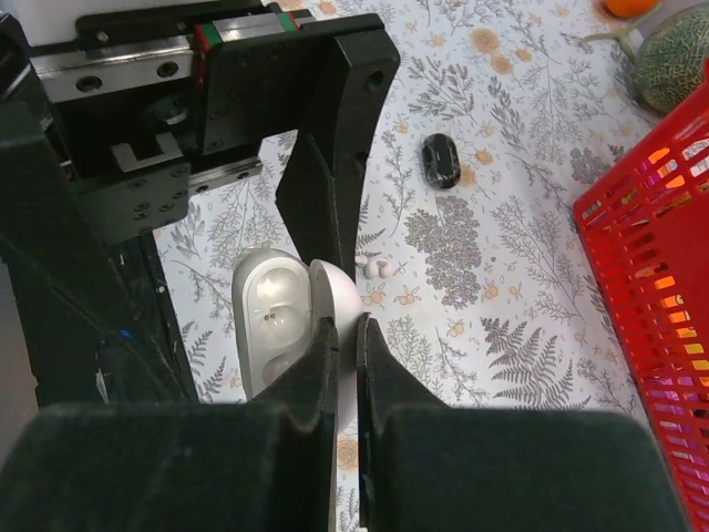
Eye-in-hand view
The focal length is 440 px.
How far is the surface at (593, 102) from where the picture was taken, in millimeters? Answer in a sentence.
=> From where the picture was taken, the surface at (593, 102) is about 571mm away.
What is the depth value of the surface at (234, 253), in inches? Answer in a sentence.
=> Looking through the camera, the surface at (234, 253) is about 17.7in away.
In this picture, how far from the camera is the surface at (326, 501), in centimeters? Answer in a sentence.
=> The surface at (326, 501) has a depth from the camera of 6.6cm.
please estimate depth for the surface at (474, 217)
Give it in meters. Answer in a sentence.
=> The camera sees the surface at (474, 217) at a depth of 0.501m.
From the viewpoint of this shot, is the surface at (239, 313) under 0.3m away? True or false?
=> true
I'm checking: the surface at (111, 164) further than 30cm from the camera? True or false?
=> false
